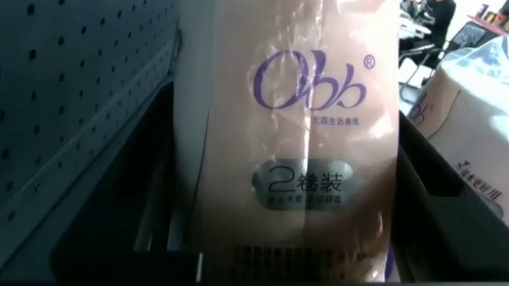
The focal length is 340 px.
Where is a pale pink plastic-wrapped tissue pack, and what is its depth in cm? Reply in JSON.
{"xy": [286, 76], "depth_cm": 6.5}
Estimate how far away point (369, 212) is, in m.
0.069
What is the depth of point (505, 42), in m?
0.220
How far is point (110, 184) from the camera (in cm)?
6.5
